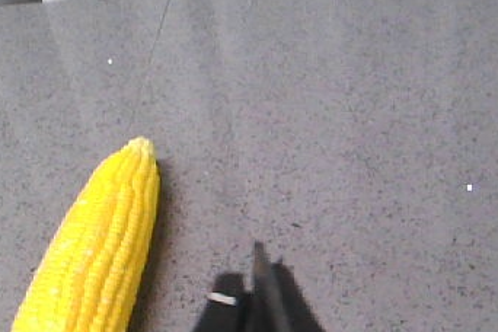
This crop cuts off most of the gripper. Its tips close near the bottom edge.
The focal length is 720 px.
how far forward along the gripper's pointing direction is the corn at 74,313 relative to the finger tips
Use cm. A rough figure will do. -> 18 cm
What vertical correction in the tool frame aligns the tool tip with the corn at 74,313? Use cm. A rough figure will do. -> down by 12 cm
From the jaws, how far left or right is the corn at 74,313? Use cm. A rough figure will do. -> left by 8 cm
